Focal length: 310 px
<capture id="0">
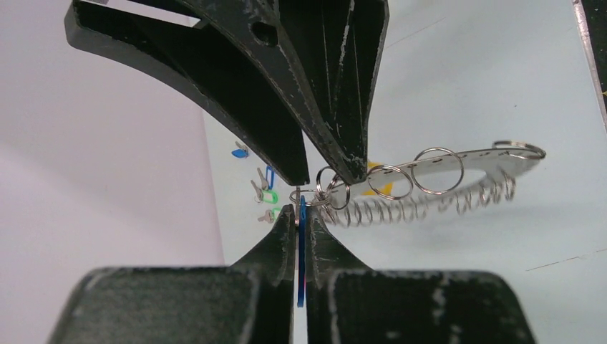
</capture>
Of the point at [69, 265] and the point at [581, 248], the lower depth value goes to the point at [581, 248].
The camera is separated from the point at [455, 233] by 12.7 inches.
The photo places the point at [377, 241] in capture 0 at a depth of 15.7 inches.
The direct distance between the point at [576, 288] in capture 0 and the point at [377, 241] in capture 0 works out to 7.8 inches.
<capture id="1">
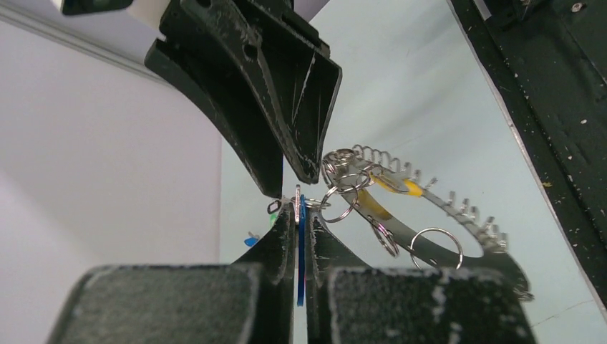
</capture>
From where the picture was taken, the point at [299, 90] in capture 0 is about 4.4 inches away.
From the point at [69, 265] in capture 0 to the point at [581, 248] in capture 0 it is 29.1 inches.
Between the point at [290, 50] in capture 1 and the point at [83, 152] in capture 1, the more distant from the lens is the point at [83, 152] in capture 1.
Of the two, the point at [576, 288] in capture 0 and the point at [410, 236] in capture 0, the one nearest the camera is the point at [576, 288] in capture 0.
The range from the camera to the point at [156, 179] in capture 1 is 30.7 inches.
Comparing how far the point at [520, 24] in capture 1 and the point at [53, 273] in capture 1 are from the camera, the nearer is the point at [520, 24] in capture 1.
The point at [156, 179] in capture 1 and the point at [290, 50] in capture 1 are 27.7 inches apart.
